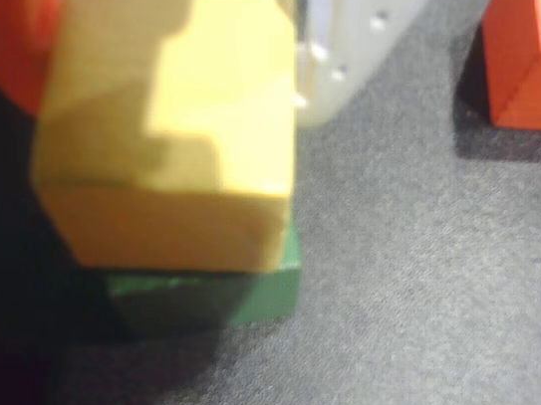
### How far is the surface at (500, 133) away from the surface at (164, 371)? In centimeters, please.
roughly 5.9 centimeters

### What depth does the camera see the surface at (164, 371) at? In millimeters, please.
The camera is 87 millimeters from the surface at (164, 371).

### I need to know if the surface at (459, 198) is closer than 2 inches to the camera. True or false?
false

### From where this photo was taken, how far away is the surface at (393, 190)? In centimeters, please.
I'd say 9.2 centimeters.

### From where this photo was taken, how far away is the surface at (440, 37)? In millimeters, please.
It's roughly 99 millimeters from the lens.

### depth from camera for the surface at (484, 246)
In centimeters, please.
About 9.1 centimeters.

